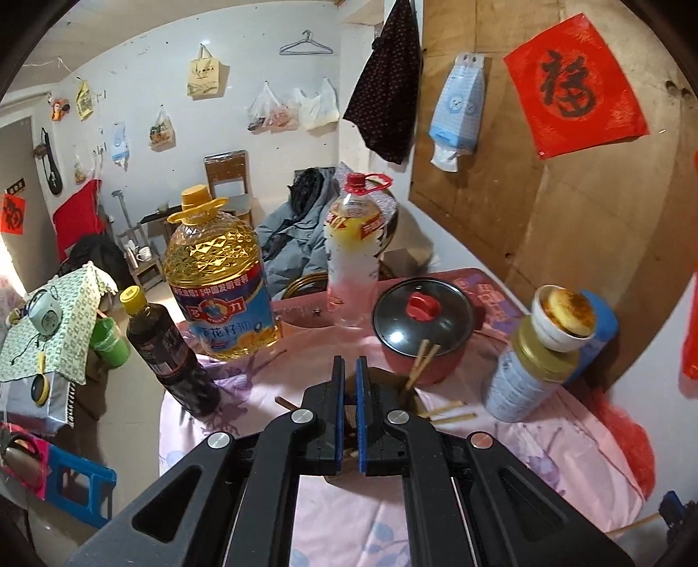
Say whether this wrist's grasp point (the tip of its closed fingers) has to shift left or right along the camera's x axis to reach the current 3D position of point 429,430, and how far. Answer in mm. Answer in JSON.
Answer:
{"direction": "right", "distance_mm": 24}

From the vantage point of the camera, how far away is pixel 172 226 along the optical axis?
1.928 meters

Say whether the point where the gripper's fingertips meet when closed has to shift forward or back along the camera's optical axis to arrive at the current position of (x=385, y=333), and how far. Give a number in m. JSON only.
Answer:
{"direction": "forward", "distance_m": 0.289}

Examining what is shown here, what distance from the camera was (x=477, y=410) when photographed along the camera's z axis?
0.426 metres

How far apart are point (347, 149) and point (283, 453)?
2.297 meters

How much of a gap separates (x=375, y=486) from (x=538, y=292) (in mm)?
382

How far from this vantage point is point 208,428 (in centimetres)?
38.5

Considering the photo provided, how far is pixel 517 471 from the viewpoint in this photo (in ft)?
0.162

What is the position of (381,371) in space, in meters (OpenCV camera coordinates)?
(0.034, 0.082, 0.288)

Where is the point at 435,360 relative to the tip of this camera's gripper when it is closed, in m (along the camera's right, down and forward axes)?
(0.126, 0.059, 0.248)

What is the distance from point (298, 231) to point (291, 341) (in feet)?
1.998

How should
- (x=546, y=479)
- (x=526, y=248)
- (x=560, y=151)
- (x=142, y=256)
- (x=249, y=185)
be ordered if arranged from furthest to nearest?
(x=249, y=185)
(x=142, y=256)
(x=526, y=248)
(x=560, y=151)
(x=546, y=479)

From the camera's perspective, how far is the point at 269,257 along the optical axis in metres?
1.028

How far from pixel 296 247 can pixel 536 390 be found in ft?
2.923

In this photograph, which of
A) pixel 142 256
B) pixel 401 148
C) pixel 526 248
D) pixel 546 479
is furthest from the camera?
pixel 142 256

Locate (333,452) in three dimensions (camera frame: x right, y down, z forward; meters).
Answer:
(-0.005, 0.044, 0.067)

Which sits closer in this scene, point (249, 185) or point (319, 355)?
point (319, 355)

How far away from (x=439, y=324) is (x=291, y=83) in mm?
2202

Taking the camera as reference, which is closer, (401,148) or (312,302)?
(312,302)

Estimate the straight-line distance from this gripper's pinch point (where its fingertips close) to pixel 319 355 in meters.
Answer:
0.388

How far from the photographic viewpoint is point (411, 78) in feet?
2.578

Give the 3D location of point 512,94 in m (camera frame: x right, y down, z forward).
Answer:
(0.439, -0.546, 0.467)

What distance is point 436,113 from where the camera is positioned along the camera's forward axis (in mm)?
695

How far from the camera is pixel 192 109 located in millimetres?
1457

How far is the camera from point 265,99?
1.610 metres

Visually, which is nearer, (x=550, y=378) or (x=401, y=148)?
(x=550, y=378)

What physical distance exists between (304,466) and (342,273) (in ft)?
1.330
